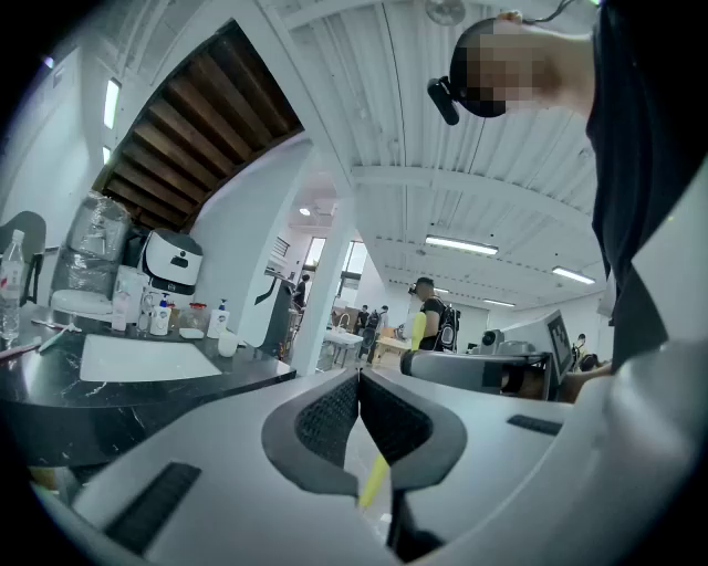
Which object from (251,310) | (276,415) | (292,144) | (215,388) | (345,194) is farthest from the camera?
(345,194)

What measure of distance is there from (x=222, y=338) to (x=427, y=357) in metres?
0.738

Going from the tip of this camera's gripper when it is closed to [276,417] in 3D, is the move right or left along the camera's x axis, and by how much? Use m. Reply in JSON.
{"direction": "left", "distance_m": 0.045}

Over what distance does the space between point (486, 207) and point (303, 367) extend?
3.140m

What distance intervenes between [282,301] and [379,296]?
2.702 meters

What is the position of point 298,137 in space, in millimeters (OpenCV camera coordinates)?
(-677, -1739, 1553)

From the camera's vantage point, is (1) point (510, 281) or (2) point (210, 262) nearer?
(2) point (210, 262)

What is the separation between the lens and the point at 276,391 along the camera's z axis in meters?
0.075

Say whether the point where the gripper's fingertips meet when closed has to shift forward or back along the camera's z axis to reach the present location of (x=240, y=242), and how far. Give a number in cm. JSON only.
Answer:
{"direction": "forward", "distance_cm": 118.8}

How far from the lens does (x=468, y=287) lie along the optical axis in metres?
3.943

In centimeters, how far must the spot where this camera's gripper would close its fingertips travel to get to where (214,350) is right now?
77.7

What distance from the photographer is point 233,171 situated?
1.447 m

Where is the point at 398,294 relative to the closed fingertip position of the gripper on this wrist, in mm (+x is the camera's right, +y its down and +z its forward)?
(1118, 241, 4097)

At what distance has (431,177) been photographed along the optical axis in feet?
5.220

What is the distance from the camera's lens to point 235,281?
120.4 centimetres

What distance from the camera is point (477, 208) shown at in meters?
1.891

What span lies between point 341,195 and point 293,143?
899mm

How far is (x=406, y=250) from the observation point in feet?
11.792

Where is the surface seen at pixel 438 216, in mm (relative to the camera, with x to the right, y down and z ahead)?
(1310, -1056, 2354)

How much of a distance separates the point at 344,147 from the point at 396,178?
67.8 cm

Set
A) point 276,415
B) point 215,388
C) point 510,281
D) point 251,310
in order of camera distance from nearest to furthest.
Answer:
point 276,415, point 215,388, point 251,310, point 510,281

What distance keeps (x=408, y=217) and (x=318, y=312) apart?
2110 mm

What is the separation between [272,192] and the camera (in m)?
1.354

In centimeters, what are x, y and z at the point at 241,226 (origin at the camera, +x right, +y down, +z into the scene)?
(-107.4, -54.4, 135.9)

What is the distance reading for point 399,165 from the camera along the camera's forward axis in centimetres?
170.7

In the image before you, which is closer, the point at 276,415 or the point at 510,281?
the point at 276,415

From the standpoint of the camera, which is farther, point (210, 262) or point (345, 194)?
point (345, 194)
